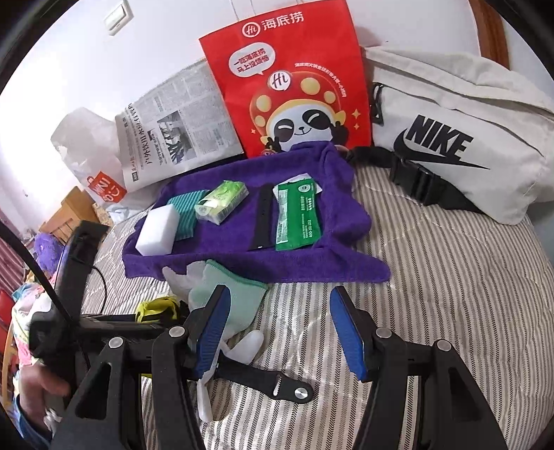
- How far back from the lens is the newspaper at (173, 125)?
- 35.5 centimeters, roughly.
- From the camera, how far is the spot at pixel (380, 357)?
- Roughly 6.2 centimeters from the viewpoint.
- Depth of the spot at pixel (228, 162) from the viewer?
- Estimated at 40.8 centimeters.
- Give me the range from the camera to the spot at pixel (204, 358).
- About 6.8 centimeters.
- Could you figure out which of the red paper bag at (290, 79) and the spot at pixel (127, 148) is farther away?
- Farther: the spot at pixel (127, 148)
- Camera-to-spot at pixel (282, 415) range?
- 12.6 centimeters, roughly.
